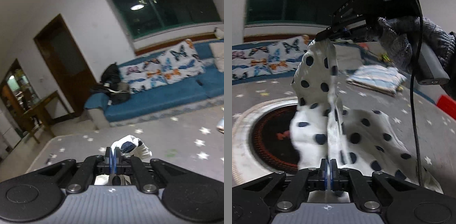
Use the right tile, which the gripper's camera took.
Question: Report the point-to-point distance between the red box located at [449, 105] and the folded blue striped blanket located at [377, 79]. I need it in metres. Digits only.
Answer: 1.12

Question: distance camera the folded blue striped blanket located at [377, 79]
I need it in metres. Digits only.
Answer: 0.55

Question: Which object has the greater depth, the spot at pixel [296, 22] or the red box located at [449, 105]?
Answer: spot at pixel [296, 22]

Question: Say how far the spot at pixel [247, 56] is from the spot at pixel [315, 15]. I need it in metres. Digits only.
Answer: 1.63

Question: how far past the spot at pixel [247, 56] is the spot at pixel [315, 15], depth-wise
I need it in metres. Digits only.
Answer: 0.97

